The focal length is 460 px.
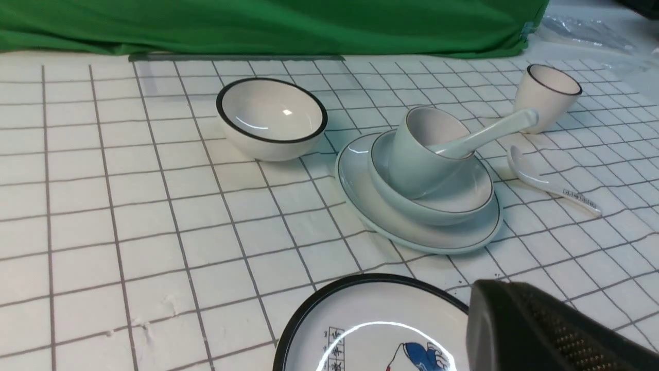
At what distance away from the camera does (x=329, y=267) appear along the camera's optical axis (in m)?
0.410

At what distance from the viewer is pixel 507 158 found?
1.864 ft

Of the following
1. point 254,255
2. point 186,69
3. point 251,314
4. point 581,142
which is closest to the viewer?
point 251,314

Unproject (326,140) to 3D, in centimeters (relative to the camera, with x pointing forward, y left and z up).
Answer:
(54.3, 0.5, 5.9)

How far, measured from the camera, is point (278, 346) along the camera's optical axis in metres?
0.325

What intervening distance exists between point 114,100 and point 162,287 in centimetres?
25.2

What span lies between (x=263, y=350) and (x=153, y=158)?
227 millimetres

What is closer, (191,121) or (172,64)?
(191,121)

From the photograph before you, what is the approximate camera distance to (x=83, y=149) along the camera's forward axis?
446mm

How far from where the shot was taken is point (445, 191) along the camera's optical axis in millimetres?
480

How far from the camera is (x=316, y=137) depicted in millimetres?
456

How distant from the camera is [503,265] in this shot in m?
0.460

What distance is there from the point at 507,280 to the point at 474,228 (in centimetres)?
5.7

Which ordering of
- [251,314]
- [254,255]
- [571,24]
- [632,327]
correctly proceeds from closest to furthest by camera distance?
1. [251,314]
2. [254,255]
3. [632,327]
4. [571,24]

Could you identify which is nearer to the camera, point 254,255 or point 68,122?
point 254,255

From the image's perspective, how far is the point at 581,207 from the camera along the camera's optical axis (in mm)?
557

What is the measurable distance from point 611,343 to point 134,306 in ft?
1.073

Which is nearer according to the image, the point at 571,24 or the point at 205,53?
the point at 205,53

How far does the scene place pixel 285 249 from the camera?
41.3cm

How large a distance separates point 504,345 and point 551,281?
418mm

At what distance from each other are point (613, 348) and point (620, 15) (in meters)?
1.406

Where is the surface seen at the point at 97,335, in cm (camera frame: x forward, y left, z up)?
(32.3, 16.1, -9.9)

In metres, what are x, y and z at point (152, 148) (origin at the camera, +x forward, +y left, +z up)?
(0.470, 0.179, 0.043)
